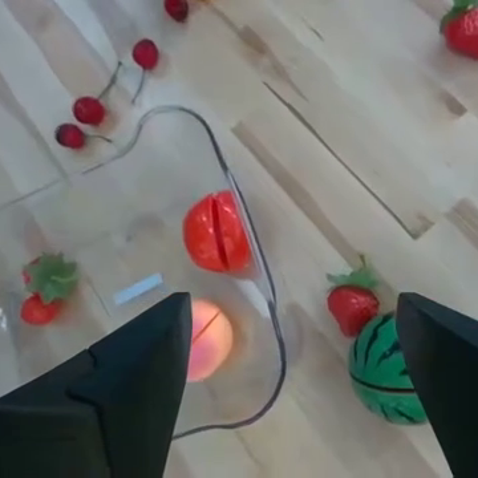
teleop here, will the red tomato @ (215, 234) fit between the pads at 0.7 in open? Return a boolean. False
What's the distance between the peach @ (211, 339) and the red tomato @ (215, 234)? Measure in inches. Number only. 2.6
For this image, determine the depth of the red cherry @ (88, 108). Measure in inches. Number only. 14.2
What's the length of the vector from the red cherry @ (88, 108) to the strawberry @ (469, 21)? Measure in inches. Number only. 11.6
